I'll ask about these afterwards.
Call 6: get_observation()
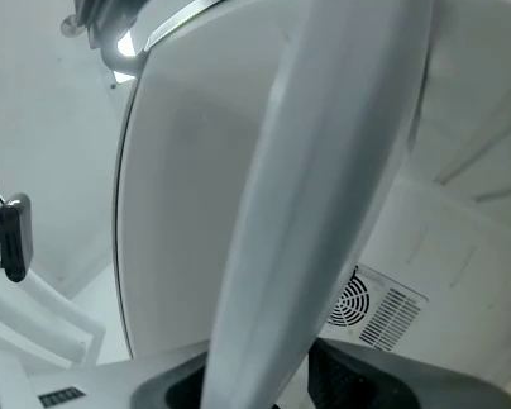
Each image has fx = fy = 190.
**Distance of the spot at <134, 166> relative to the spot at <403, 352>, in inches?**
13.6 inches

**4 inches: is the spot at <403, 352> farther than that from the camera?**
Yes

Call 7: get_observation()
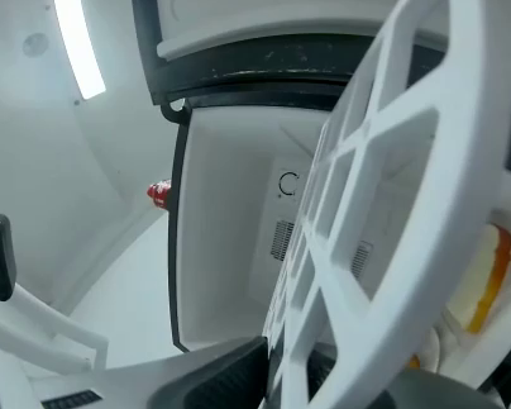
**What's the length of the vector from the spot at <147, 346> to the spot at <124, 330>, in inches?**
7.7 inches

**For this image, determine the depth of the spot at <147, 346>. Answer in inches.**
27.5 inches

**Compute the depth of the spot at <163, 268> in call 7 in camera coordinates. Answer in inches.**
42.5 inches

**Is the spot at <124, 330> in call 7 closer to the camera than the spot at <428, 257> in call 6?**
No

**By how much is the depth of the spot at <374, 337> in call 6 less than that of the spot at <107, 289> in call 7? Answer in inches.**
33.8 inches

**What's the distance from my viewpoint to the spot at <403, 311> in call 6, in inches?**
6.3 inches

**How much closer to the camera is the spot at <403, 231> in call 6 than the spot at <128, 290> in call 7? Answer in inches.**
32.4 inches

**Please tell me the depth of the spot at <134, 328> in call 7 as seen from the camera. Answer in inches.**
30.8 inches

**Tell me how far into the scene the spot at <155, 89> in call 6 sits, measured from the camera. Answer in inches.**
5.1 inches

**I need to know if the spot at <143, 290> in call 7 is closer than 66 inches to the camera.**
Yes

